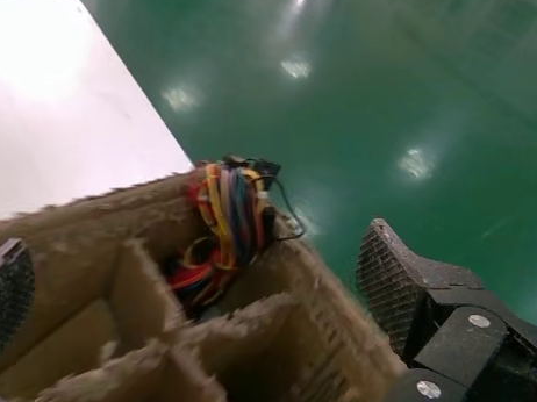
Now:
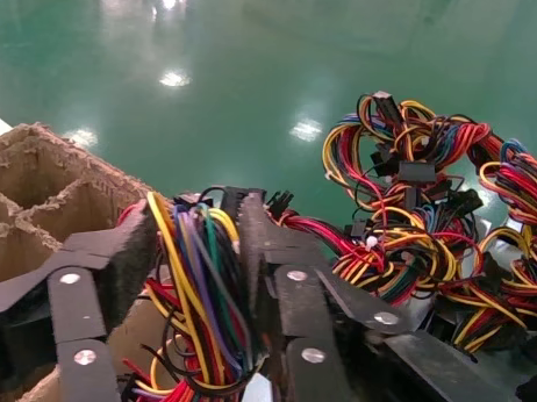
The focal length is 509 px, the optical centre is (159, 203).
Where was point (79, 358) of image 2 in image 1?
on the gripper
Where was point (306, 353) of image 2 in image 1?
on the gripper
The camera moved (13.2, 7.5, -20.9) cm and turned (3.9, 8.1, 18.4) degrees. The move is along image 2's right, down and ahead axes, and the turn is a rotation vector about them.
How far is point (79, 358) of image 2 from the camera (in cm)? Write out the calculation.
In image 1: it moves with the camera, so can't triangulate
Estimated depth ~ 9.0 cm
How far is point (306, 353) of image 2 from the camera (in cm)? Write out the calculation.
In image 1: it moves with the camera, so can't triangulate
Estimated depth ~ 9.0 cm
